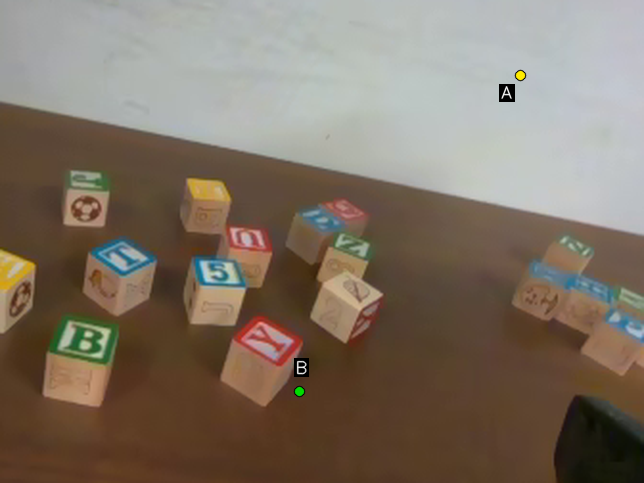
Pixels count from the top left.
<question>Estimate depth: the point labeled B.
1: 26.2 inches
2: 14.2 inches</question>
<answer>2</answer>
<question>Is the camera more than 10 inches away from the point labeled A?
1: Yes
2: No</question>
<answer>1</answer>
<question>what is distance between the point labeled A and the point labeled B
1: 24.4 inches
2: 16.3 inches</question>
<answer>2</answer>
